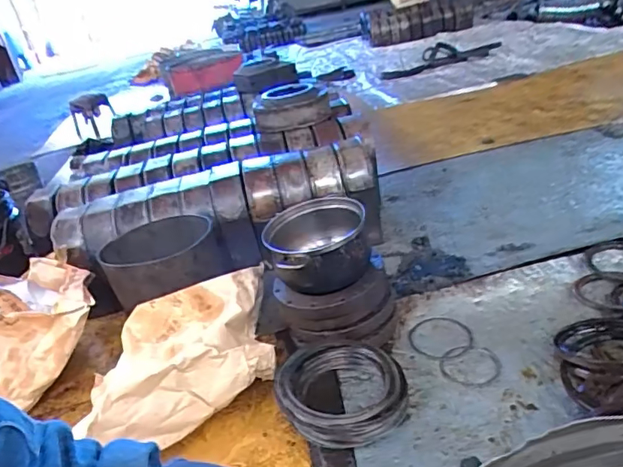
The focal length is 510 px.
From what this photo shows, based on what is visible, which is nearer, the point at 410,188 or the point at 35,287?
the point at 35,287

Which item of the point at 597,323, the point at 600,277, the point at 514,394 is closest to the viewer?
the point at 514,394

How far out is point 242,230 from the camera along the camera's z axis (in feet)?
4.604

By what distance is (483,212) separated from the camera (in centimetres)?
158.0

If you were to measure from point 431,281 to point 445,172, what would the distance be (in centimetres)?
79.3

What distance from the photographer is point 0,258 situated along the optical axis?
1.500 m

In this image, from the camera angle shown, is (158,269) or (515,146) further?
(515,146)

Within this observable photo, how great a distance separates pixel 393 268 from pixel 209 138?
97.0 cm

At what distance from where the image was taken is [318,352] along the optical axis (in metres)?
0.985

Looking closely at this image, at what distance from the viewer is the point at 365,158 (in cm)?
146.8

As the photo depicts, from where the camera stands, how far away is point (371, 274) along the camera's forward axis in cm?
103.4

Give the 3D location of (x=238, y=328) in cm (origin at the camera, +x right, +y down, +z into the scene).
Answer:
(-15.4, 20.0, 107.9)

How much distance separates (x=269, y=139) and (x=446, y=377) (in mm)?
1125

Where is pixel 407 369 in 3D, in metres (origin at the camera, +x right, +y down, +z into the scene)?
(0.188, 0.267, 1.004)

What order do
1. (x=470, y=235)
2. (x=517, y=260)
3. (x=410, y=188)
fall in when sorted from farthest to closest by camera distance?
(x=410, y=188)
(x=470, y=235)
(x=517, y=260)

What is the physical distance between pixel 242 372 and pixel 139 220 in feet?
2.120

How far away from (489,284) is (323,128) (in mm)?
904

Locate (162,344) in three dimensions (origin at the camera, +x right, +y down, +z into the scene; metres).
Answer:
(-0.283, 0.210, 0.971)

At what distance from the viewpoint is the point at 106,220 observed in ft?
4.717

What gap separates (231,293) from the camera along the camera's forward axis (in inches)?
42.40

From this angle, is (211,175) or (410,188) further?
(410,188)

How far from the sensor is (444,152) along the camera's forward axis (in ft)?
7.005

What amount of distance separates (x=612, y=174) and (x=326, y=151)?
1.039 metres
